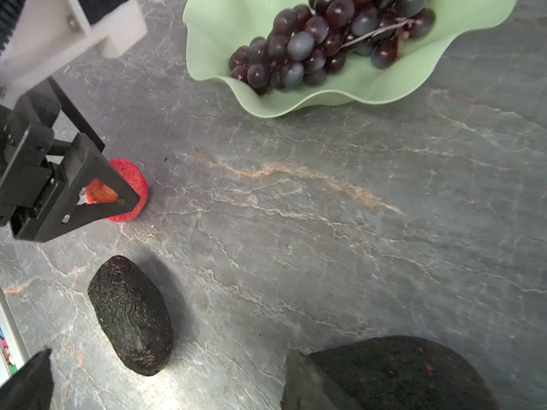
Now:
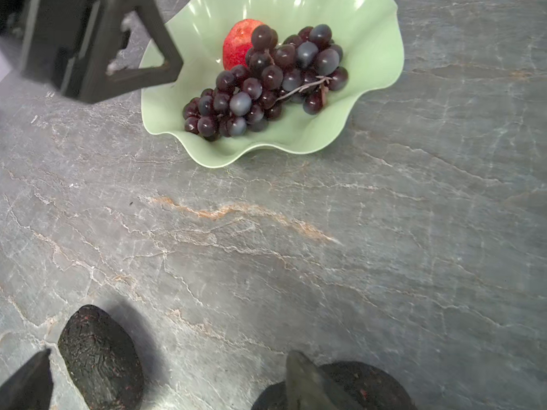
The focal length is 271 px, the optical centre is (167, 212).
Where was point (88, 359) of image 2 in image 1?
[119, 306]
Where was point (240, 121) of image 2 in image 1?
[297, 68]
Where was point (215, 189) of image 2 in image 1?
[259, 148]
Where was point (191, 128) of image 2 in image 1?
[240, 78]
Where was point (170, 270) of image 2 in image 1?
[204, 229]
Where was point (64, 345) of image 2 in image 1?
[94, 292]
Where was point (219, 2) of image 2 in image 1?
out of view
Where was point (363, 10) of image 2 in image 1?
out of view
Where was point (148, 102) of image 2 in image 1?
[193, 46]
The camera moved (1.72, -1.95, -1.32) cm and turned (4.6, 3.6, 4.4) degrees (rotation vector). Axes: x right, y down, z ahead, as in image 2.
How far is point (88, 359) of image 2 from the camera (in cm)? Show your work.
In image 1: (119, 306)
Lens distortion: small, but non-square pixels can throw off triangulation
Estimated depth: about 20.0 cm
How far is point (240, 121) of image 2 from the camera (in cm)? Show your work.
In image 1: (297, 68)
Lens distortion: small, but non-square pixels can throw off triangulation
Estimated depth: about 24.0 cm
